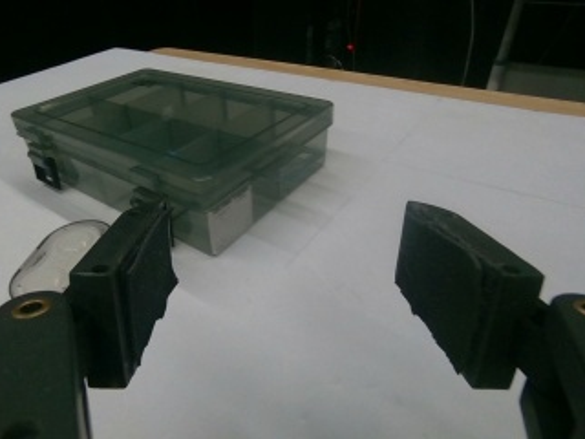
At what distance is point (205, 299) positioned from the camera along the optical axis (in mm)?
193

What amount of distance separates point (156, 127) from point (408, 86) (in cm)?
32.1

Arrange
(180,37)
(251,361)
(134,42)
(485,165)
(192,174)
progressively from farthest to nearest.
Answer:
(180,37)
(134,42)
(485,165)
(192,174)
(251,361)

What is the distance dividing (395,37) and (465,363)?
1.675m

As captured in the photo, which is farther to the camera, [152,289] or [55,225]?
[55,225]

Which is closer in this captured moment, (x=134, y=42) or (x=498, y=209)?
(x=498, y=209)

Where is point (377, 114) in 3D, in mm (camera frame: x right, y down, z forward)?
(77, -97, 376)

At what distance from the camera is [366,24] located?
5.295 feet

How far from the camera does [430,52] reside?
1492 mm

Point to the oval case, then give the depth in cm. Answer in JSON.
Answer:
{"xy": [63, 251], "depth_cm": 19.5}

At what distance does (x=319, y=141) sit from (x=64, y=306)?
23.1cm

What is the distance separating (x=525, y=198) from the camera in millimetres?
264

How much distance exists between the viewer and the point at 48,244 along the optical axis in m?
0.198

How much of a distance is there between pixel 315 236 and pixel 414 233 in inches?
5.37

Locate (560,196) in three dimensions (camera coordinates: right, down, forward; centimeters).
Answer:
(16.7, -1.4, 26.6)

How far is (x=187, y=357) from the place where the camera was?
0.167 metres

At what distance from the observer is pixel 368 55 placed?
1.660 metres

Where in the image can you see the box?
(172, 141)

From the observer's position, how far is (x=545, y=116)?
0.367m
